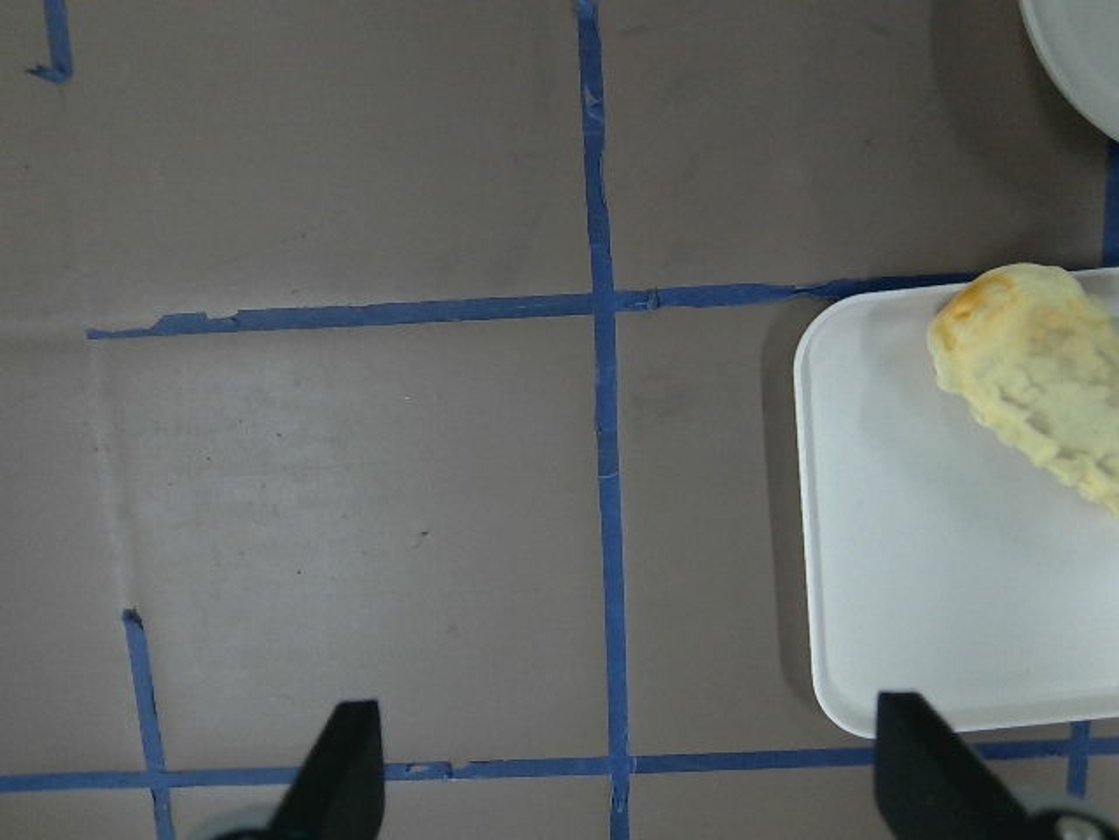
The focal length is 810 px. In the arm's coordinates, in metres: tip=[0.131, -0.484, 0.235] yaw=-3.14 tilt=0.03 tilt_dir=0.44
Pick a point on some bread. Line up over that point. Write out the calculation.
Bread: pixel (1023, 345)
Going straight down, the gripper lands at: (605, 485)
Error right in the picture ≈ 0.175 m
Error up in the picture ≈ 0.068 m
Picture right, in the arm's axes = (cos(yaw), sin(yaw)) = (cos(-3.14), sin(-3.14)) = (-1.000, -0.002)
Picture up, in the arm's axes = (-sin(yaw), cos(yaw)) = (0.002, -1.000)
Move = error right × picture right + error up × picture up = 0.175 × (-1.000, -0.002) + 0.068 × (0.002, -1.000) = (-0.175, -0.068) m
Goal = tip + move = (0.131, -0.484) + (-0.175, -0.068) = (-0.044, -0.552) m
Length of the move = √((-0.175)² + (-0.068)²) = 0.188 m
Lined up already (within 0.02 m)? 0.188 ≥ 0.02, so no
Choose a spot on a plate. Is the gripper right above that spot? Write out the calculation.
Plate: pixel (962, 578)
Going straight down, the gripper lands at: (605, 485)
Error right in the picture ≈ 0.177 m
Error up in the picture ≈ -0.048 m
Picture right, in the arm's axes = (cos(yaw), sin(yaw)) = (cos(-3.14), sin(-3.14)) = (-1.000, -0.002)
Picture up, in the arm's axes = (-sin(yaw), cos(yaw)) = (0.002, -1.000)
Move = error right × picture right + error up × picture up = 0.177 × (-1.000, -0.002) + (-0.048) × (0.002, -1.000) = (-0.177, 0.048) m
Goal = tip + move = (0.131, -0.484) + (-0.177, 0.048) = (-0.046, -0.436) m
Length of the move = √((-0.177)² + 0.048²) = 0.183 m
Lined up (within 0.02 m)? 0.183 ≥ 0.02, so no
